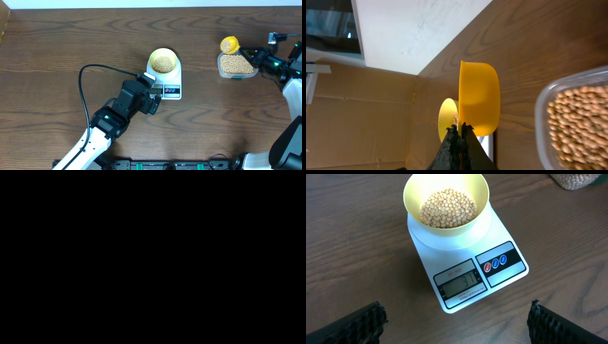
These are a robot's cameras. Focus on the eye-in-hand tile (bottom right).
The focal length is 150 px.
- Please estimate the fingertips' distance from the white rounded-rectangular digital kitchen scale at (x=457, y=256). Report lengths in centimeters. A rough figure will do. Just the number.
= 15
